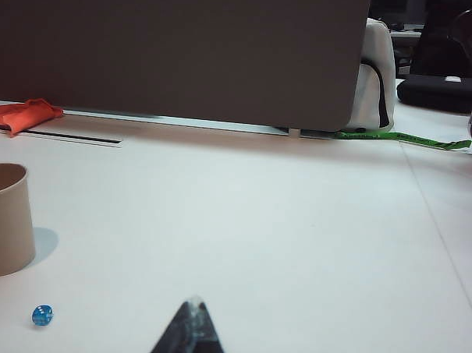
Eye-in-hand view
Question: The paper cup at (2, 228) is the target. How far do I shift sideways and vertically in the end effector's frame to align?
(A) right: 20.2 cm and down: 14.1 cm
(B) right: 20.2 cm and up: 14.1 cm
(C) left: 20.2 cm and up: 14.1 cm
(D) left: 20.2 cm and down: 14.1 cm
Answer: D

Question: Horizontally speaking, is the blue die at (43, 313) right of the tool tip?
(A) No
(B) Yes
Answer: A

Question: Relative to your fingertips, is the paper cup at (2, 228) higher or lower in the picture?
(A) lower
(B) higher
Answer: B

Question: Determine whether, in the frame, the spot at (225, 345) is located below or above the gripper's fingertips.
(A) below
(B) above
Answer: A

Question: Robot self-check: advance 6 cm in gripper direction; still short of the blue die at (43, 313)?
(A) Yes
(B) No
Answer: A

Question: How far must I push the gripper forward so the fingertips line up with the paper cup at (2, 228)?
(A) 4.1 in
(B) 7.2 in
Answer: B

